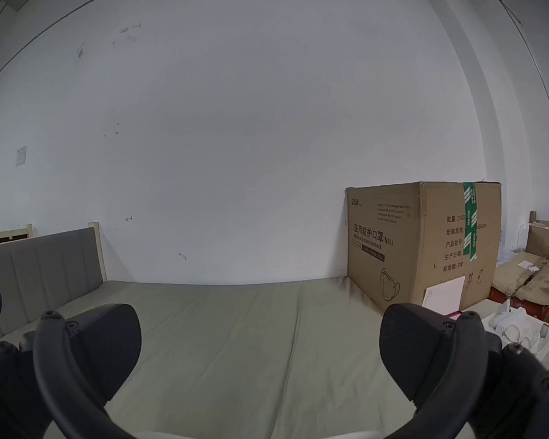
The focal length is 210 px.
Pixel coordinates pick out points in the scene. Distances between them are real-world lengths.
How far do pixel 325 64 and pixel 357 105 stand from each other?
1.073 feet

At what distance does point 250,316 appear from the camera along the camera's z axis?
789mm

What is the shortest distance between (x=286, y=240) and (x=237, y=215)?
29.4 cm

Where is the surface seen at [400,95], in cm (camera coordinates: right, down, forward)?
(84.9, -79.5, 110.2)

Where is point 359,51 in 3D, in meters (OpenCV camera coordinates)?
(0.584, -1.089, 1.056)

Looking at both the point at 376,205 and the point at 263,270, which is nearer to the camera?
the point at 376,205

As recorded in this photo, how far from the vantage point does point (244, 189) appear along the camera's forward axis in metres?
1.11

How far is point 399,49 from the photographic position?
41.75 inches

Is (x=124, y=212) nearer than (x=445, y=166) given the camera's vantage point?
Yes

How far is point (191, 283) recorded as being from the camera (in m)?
1.14

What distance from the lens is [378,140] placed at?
1.13m

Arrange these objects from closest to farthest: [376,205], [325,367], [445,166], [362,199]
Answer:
1. [325,367]
2. [376,205]
3. [362,199]
4. [445,166]

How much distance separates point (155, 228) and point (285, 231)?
728 mm

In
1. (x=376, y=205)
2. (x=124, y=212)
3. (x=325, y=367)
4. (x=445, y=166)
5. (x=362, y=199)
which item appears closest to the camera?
(x=325, y=367)

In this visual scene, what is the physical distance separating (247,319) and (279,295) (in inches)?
9.89

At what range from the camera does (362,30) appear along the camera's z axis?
103.5 centimetres

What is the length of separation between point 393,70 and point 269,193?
120.3cm

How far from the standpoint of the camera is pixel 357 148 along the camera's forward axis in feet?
3.69

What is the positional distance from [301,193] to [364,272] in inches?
20.20

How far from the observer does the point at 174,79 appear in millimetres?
1009

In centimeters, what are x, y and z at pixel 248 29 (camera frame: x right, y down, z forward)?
(-14.0, -120.7, 100.4)

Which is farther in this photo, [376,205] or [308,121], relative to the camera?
[308,121]

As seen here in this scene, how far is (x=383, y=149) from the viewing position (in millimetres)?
1136
